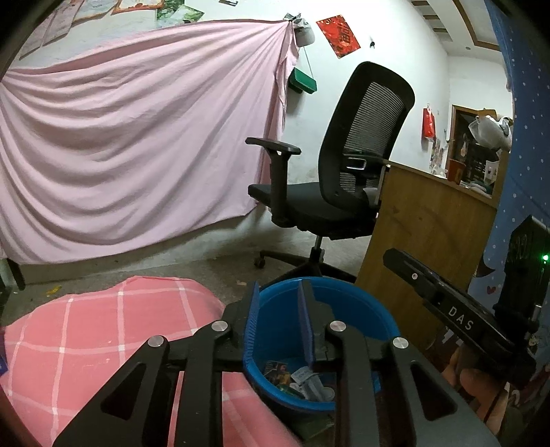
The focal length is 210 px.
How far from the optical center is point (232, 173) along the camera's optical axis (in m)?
1.00

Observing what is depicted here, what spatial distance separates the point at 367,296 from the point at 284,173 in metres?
0.42

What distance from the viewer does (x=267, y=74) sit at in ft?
2.79

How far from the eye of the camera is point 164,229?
3.029 feet

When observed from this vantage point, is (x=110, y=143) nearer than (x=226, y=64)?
Yes

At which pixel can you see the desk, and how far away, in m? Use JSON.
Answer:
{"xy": [423, 224], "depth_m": 0.477}

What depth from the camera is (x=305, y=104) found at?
1033 mm

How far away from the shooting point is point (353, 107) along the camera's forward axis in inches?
17.76

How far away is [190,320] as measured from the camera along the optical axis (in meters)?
0.24

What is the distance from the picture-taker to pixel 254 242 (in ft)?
4.16

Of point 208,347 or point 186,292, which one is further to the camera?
point 186,292

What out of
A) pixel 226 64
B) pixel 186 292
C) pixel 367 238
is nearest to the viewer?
pixel 186 292

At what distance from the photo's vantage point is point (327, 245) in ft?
4.80

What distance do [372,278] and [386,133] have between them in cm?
51.2

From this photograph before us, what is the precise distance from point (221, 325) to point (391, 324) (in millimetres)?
325

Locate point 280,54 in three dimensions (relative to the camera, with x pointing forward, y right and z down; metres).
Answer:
(0.810, 0.021, -0.923)

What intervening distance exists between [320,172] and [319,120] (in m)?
0.78

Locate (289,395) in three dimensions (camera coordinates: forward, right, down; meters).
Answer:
(0.198, 0.016, 0.197)
